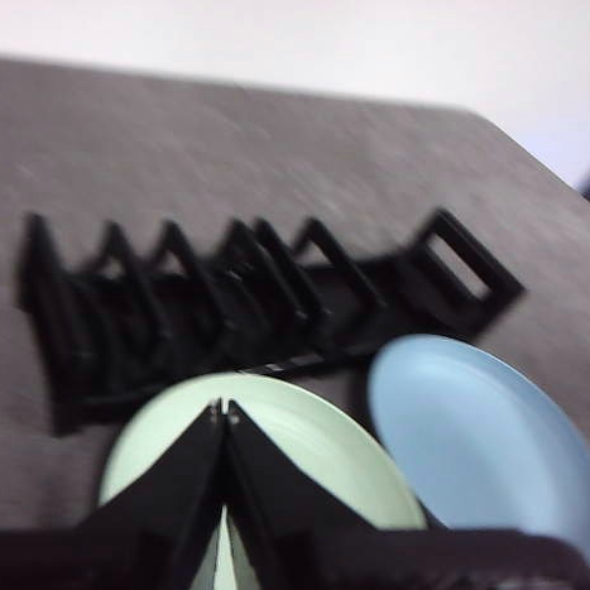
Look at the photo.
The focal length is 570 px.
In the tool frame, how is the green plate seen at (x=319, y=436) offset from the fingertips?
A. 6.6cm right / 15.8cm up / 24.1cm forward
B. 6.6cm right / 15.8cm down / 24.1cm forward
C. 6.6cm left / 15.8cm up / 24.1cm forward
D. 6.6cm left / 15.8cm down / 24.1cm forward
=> B
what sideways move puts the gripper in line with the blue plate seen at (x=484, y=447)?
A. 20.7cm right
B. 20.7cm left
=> A
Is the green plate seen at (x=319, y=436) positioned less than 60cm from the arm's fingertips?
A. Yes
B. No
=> A
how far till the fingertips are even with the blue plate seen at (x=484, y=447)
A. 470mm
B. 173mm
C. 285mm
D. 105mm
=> C
